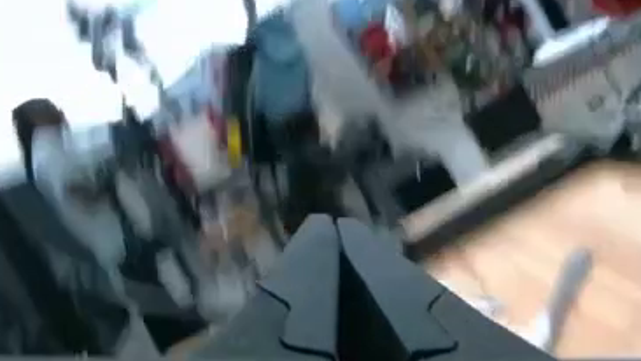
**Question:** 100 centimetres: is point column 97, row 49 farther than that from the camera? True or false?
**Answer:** True.

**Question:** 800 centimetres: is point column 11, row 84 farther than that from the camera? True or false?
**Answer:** False.

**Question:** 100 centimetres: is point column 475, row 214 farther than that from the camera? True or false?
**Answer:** False.

